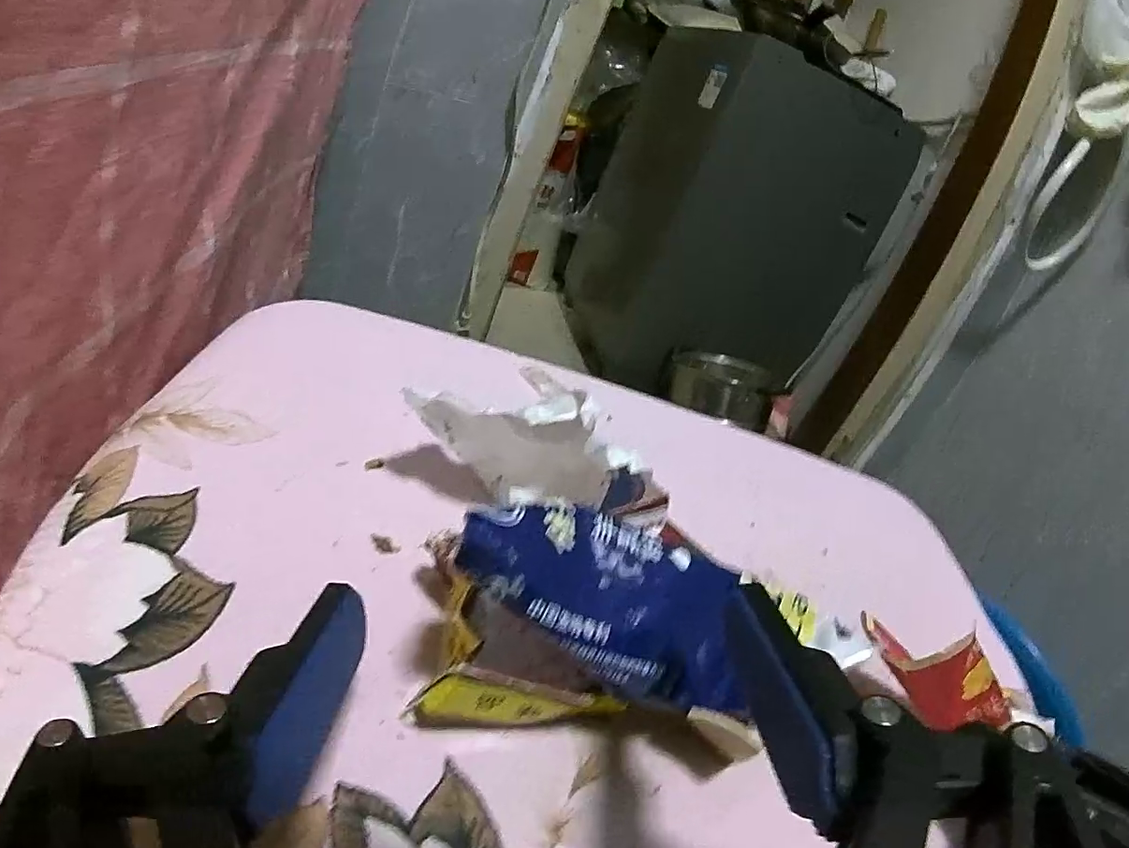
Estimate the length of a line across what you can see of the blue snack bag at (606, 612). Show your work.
Physical size ≈ 3.5 cm
Edges: (585, 665), (640, 528)
Size in the image = √((640 − 585)² + (665 − 528)²) = 148 px
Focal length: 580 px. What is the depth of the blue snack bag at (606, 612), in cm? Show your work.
Depth = focal length × physical size ÷ size in the image = 580 × 3.5 ÷ 148 = 13.7 cm
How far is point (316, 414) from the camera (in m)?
0.211
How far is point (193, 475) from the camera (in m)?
0.163
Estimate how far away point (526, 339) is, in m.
1.398
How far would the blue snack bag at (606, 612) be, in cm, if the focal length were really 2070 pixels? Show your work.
Depth = focal length × physical size ÷ size in the image = 2070 × 3.5 ÷ 148 = 49.0 cm
